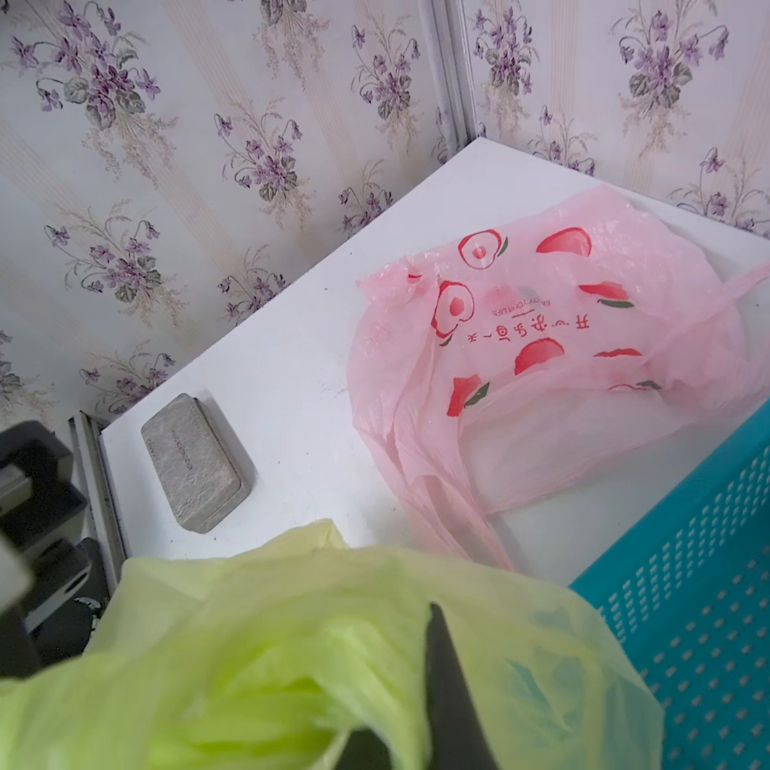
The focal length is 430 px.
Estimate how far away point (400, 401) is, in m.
0.454
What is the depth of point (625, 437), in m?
0.378
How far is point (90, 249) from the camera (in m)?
0.528
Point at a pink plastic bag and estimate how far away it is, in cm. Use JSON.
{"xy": [548, 341], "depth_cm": 45.1}
